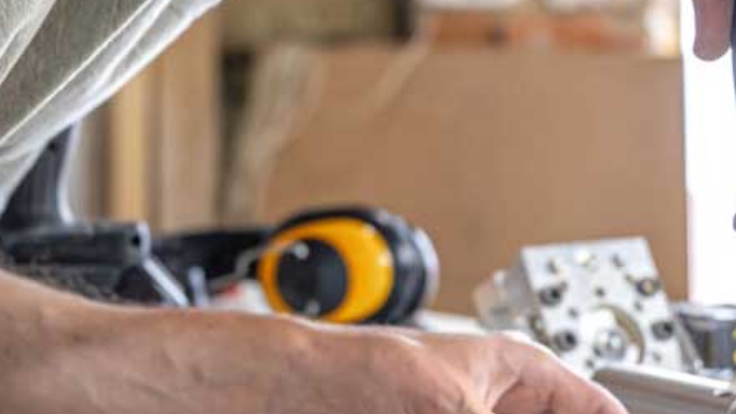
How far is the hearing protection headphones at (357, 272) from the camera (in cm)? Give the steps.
Edge pixels: (252, 262), (439, 267)
Real span ≈ 18.0 cm
Span in the image = √((439 − 252)² + (267 − 262)²) = 187 px
Focal length ≈ 1560 px
Depth = focal length × real span ÷ span in the image = 1560 × 18.0 ÷ 187 = 150.2 cm
